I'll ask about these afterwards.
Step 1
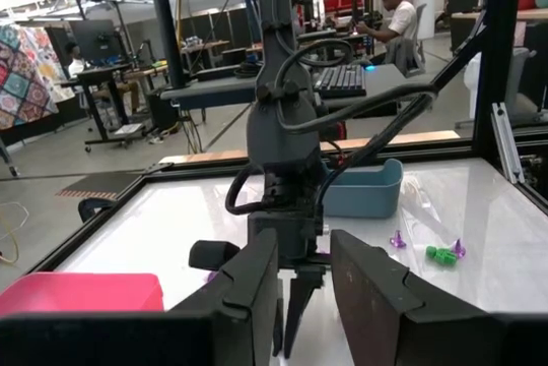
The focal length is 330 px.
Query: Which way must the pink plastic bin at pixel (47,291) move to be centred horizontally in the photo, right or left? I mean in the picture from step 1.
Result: right
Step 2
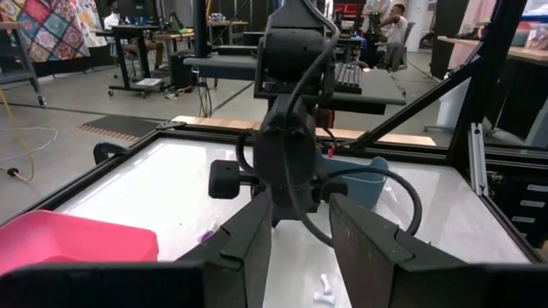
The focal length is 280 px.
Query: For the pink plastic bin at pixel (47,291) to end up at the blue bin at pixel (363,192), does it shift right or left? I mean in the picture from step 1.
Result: right
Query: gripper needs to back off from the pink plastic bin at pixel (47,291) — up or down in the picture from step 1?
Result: up
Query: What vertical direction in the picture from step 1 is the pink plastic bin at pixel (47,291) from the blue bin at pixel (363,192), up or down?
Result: down
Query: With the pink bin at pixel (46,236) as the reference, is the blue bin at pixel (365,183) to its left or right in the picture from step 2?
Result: right
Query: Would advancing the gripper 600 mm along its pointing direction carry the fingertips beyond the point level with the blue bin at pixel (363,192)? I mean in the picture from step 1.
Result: yes
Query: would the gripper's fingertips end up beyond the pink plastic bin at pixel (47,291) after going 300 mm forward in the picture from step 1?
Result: yes
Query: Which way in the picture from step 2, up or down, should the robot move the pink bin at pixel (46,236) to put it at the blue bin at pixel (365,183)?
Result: up
